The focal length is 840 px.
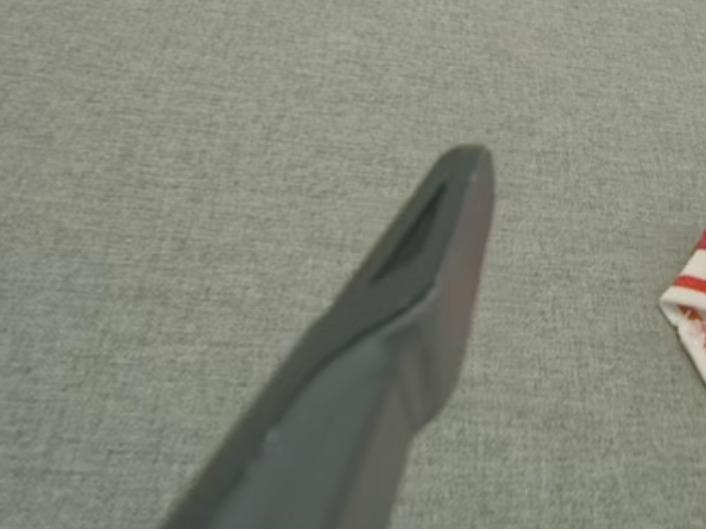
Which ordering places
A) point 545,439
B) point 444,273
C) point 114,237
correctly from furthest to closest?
point 114,237 > point 545,439 > point 444,273

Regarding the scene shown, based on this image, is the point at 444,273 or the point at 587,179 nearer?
the point at 444,273

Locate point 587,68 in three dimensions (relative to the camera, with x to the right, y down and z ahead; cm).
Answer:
(7.6, -6.5, 26.8)

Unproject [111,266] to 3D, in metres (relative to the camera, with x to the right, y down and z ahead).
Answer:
(-0.052, -0.001, 0.216)

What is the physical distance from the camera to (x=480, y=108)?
0.827 feet

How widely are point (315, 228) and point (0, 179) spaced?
7.4cm

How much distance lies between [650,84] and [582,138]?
0.041 m

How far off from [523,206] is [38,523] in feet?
0.411

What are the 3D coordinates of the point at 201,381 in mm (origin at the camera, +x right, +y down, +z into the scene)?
(-30, 24, 199)

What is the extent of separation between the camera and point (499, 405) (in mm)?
194

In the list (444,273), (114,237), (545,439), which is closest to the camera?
(444,273)

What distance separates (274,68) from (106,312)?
90mm

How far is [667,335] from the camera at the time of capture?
0.204m

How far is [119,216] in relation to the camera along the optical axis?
22.5cm

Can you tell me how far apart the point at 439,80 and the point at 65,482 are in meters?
0.143

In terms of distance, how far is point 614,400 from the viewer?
0.194 m

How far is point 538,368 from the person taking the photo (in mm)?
199

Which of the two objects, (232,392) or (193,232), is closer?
(232,392)

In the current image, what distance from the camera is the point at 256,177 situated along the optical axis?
0.764ft

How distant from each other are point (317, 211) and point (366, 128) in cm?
3.4

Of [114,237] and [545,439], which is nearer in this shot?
[545,439]

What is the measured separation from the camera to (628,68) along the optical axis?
0.885 feet

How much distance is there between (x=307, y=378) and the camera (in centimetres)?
7.8
